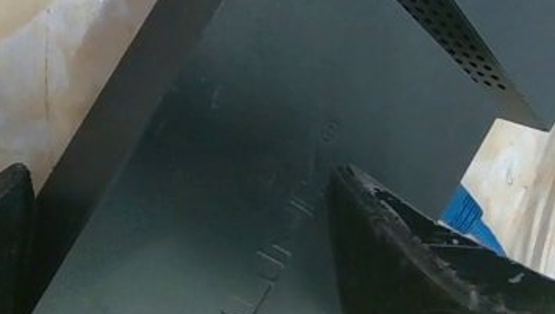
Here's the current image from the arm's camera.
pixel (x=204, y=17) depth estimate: 5.4 inches
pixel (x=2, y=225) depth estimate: 4.7 inches
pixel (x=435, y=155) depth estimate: 7.5 inches
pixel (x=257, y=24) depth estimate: 5.6 inches
